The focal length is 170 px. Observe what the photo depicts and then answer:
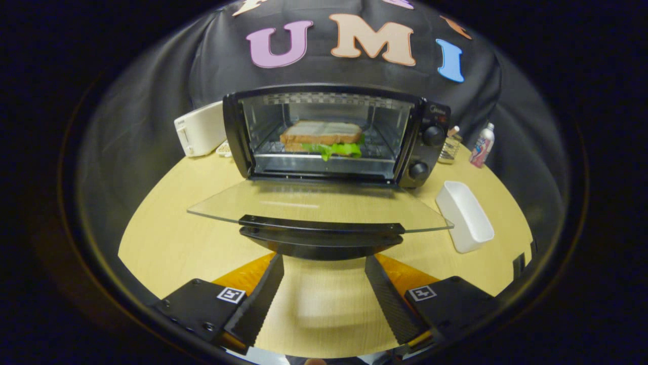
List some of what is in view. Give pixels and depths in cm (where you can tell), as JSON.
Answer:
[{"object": "sandwich", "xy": [324, 138], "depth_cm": 22.8}, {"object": "table", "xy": [167, 223]}, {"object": "door handle", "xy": [321, 235], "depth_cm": 11.0}, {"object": "white tray", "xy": [465, 215]}]

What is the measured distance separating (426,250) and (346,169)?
195 mm

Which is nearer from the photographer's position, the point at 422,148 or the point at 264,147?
the point at 422,148

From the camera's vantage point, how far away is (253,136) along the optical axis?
238 millimetres

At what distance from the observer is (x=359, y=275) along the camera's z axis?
6.95 inches

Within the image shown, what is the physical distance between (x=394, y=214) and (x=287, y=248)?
0.197 meters

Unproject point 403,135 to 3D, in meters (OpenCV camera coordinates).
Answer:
(0.113, -0.091, 0.216)

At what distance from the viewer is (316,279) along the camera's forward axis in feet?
0.563

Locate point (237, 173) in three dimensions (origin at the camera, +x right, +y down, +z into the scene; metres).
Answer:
(-0.193, -0.038, 0.317)

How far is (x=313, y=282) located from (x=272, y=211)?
0.447ft

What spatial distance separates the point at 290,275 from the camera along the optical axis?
0.173m

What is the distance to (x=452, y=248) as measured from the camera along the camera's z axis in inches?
7.75

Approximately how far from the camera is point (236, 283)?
79 millimetres

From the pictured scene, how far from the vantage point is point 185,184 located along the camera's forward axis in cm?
28.5

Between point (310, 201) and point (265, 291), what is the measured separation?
192 mm

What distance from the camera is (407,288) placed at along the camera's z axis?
0.250 ft

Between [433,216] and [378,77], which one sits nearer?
[433,216]
